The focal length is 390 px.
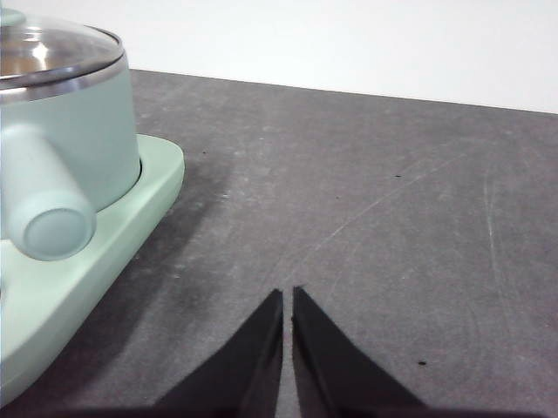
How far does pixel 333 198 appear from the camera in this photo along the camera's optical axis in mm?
395

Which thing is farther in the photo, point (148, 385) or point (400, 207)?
point (400, 207)

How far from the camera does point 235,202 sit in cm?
37.8

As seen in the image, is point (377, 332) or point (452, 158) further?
point (452, 158)

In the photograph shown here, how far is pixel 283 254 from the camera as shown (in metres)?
0.32

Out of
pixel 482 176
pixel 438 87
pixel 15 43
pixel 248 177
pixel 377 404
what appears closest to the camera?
pixel 377 404

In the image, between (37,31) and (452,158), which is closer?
(37,31)

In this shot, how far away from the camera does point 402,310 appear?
27.8 centimetres

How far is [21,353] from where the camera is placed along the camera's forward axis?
174mm

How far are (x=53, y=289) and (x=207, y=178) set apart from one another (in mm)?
228

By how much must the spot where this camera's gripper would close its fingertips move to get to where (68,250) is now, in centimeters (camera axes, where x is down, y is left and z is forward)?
(-1.2, 9.0, 3.8)

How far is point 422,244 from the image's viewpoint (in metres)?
0.34

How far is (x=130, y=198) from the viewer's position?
0.27 meters

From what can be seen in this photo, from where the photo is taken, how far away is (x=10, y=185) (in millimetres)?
166

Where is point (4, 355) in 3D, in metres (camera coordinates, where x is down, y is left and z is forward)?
(0.064, 0.121, 0.168)

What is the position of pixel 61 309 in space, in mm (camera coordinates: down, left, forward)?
(51, 111, 196)

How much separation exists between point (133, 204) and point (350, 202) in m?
0.21

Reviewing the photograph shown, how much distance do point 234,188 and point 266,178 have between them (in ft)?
0.13

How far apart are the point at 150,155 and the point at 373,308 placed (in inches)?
8.41

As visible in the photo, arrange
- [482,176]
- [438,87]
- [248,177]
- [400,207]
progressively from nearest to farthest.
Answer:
[400,207] < [248,177] < [482,176] < [438,87]

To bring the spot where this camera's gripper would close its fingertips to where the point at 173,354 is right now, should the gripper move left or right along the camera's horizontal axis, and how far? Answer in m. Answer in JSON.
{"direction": "left", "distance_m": 0.068}

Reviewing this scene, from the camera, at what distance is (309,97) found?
65.8cm

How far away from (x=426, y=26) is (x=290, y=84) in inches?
9.12

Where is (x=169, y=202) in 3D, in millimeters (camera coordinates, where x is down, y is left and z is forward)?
(-4, 93, 315)

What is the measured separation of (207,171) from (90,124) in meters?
0.19

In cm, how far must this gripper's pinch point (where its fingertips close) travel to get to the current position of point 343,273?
18.8

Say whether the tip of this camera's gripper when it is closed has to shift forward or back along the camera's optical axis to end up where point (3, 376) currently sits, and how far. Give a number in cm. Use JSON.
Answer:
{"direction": "forward", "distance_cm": 4.5}
